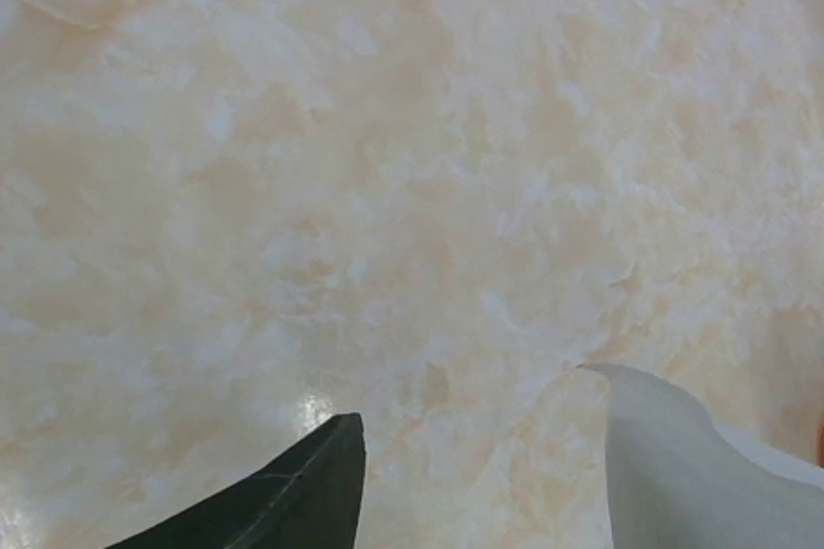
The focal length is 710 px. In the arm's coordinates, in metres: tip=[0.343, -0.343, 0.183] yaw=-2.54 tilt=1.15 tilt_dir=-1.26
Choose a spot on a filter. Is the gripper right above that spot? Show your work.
Filter: pixel (702, 528)
Where the gripper would land: (271, 462)
Gap right in the picture ≈ -0.007 m (measured parallel to the ground, though from here the point appears right of the landing spot)
Gap up in the picture ≈ -0.015 m
Picture right, in the arm's axes = (cos(yaw), sin(yaw)) = (cos(-2.54), sin(-2.54)) = (-0.824, -0.566)
Picture up, in the arm's axes = (-sin(yaw), cos(yaw)) = (0.566, -0.824)
Move = gap right · picture right + gap up · picture up = -0.007 · (-0.824, -0.566) + (-0.015) · (0.566, -0.824) = (-0.003, 0.016) m
New position = tip + move = (0.343, -0.343) + (-0.003, 0.016) = (0.340, -0.327) m
Length of the move = √((-0.003)² + 0.016²) = 0.016 m
Lined up (within 0.02 m)? 0.016 < 0.02, so yes
